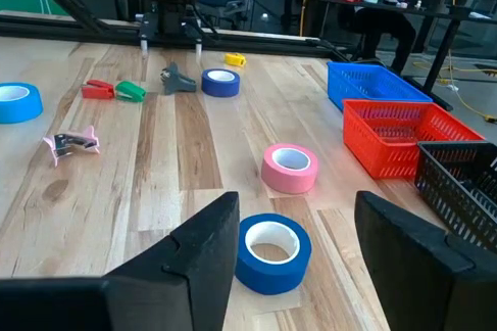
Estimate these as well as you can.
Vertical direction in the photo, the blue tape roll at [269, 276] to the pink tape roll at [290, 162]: up.
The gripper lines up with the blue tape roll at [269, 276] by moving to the left.
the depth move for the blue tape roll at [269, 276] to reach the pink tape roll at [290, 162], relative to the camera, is farther
